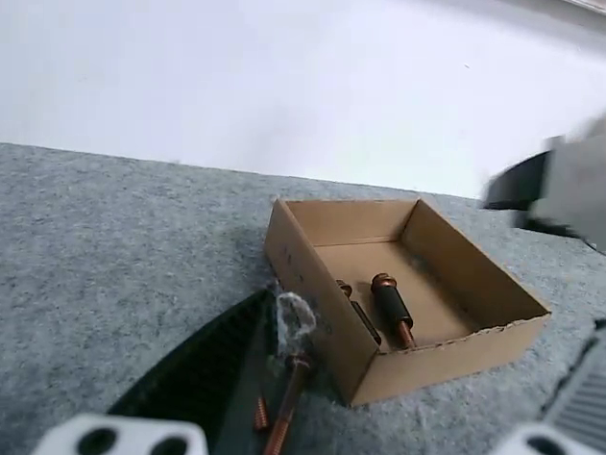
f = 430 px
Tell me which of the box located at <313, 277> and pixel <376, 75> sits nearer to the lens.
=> the box located at <313, 277>
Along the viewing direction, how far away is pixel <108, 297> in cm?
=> 29cm
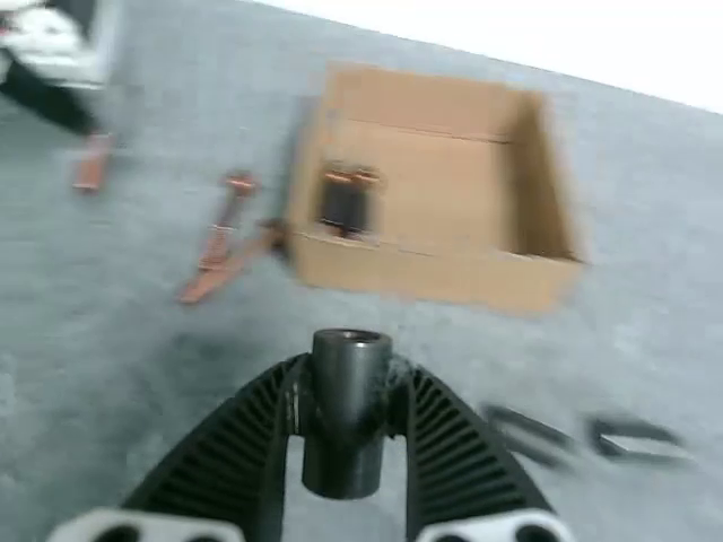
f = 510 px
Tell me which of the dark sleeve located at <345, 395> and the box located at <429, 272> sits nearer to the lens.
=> the dark sleeve
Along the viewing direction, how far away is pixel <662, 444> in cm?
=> 25cm
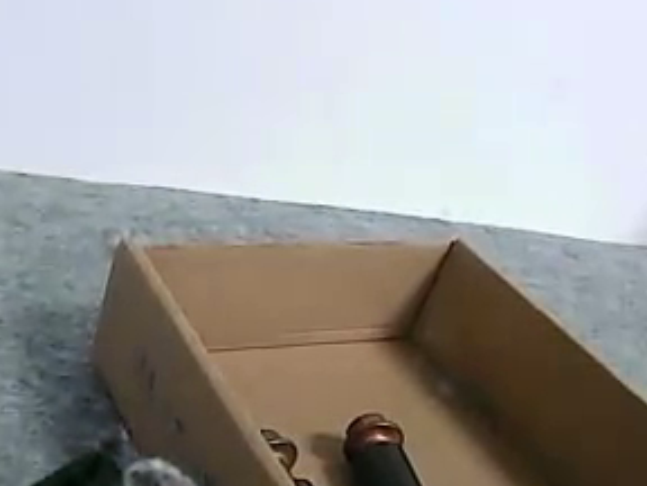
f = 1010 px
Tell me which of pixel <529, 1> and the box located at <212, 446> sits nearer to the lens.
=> the box located at <212, 446>
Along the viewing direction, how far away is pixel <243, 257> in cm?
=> 37cm
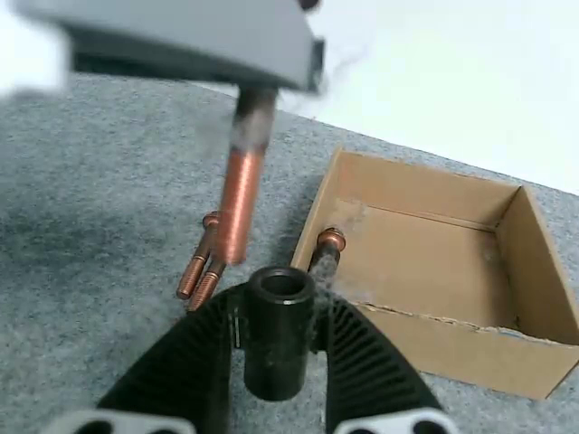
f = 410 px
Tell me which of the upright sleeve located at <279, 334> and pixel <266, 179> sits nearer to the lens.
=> the upright sleeve located at <279, 334>
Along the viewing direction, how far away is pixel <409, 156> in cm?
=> 45cm
